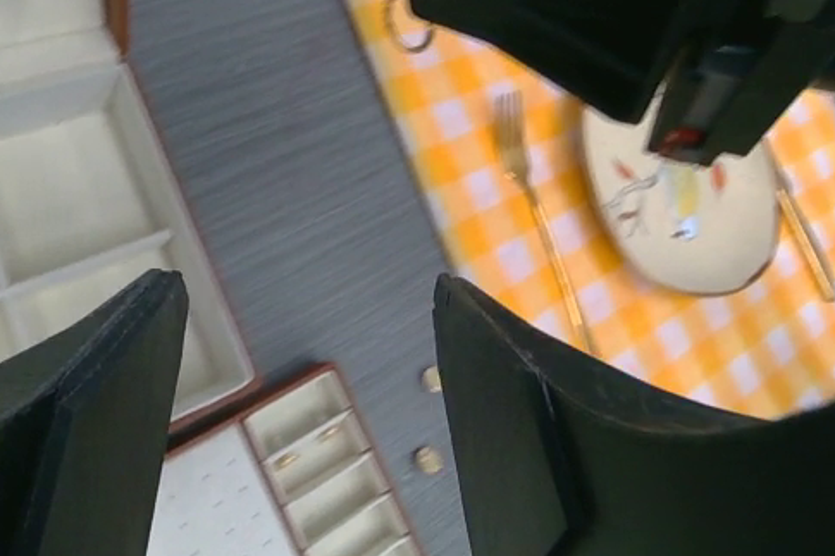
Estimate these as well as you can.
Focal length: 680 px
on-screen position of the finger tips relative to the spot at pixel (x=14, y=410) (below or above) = Above.
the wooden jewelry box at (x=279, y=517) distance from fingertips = 23.7 cm.
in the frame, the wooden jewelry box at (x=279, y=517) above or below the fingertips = Below.
